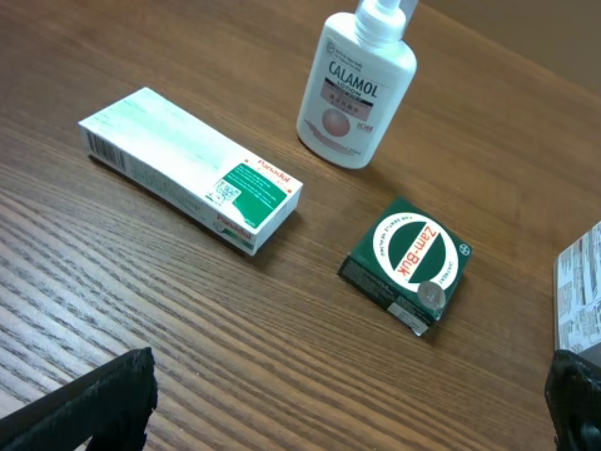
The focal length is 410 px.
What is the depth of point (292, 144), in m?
0.305
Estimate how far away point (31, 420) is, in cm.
6.2
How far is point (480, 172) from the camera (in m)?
0.362
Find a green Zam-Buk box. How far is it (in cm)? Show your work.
Pixel: (405, 264)
Edges: (368, 232), (451, 296)
Size in pixels = √((451 - 368)² + (296 - 232)²) = 105 px
Real size ≈ 6.1 cm
Depth = focal length · real size / size in pixels = 410 · 6.1 / 105 = 23.8 cm
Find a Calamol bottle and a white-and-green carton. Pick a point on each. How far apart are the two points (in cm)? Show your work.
Calamol bottle: at (366, 62), depth ≈ 23.9 cm
White-and-green carton: at (145, 137), depth ≈ 23.2 cm
Offset across the image ≈ 13.5 cm
Depth offset = 23.9 - 23.2 = 0.7 cm
Distance = √(offset across the image² + depth offset²) = √(13.5² + 0.7²) = 13.5 cm
